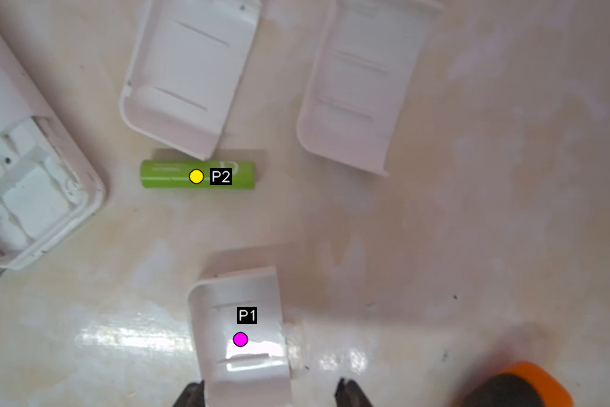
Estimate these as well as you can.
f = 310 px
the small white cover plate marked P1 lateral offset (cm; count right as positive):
-1.1
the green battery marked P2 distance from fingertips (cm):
7.4
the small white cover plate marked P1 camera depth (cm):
13.5
